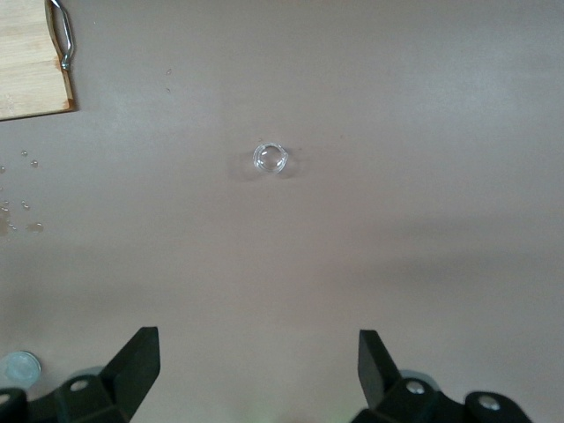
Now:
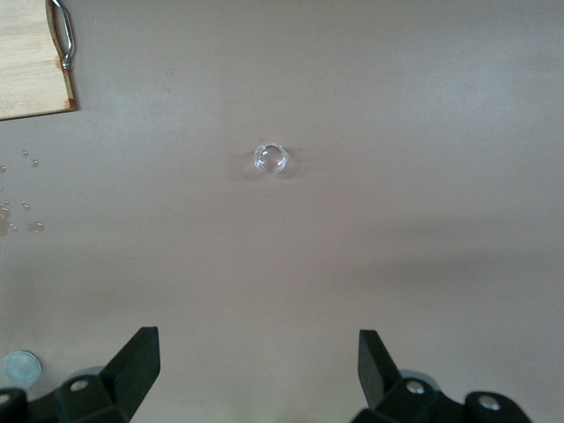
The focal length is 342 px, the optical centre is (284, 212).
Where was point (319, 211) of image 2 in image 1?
[318, 211]
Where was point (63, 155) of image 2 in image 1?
[62, 155]
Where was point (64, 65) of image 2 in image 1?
[64, 66]
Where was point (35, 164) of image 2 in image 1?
[35, 164]
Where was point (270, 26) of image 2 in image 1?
[269, 26]
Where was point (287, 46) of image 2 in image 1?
[286, 46]
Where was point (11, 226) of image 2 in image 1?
[10, 226]
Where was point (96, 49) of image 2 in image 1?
[95, 50]
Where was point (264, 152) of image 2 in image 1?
[264, 152]
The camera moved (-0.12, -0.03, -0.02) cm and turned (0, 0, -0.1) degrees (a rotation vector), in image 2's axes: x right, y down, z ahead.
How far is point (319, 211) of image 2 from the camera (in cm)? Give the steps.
Match in image 1: (318, 211)
Lens distortion: small
Corrected for the turn = (318, 211) rotated by (0, 0, 0.1) degrees = (318, 211)
Disparity in x = 318 - 319 = -1 px, too small to triangulate
Depth by eye ≈ 58.0 cm
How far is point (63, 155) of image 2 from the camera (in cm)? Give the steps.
Match in image 1: (62, 155)
Lens distortion: small
Corrected for the turn = (62, 155) rotated by (0, 0, 0.1) degrees = (62, 155)
Disparity in x = 62 - 63 = -1 px, too small to triangulate
Depth by eye ≈ 56.6 cm
